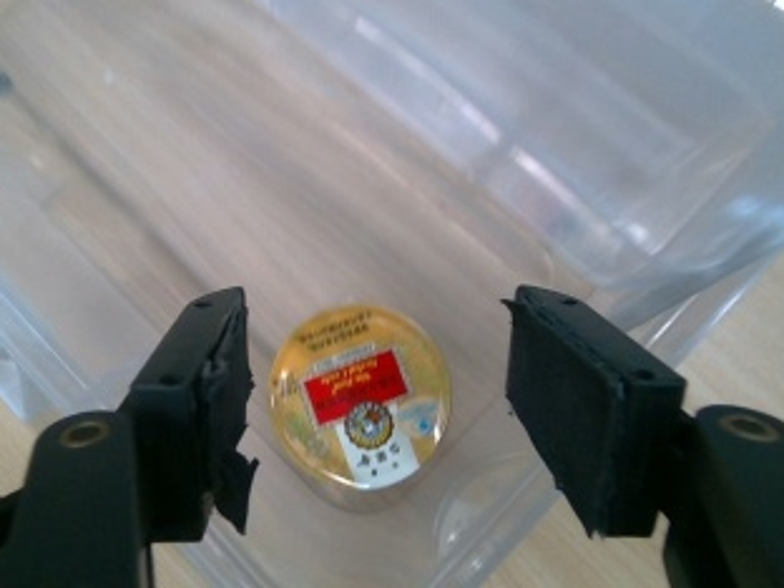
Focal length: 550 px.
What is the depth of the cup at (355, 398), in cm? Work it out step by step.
Real size ≈ 7.0 cm
Edge pixels: (291, 334), (426, 469)
Apparent size = √((426 - 291)² + (469 - 334)²) = 191 px
Depth = focal length × real size / apparent size = 550 × 7.0 / 191 = 20.2 cm
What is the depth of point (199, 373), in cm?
7.8
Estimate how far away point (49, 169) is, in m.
0.260
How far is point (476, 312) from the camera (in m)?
0.229
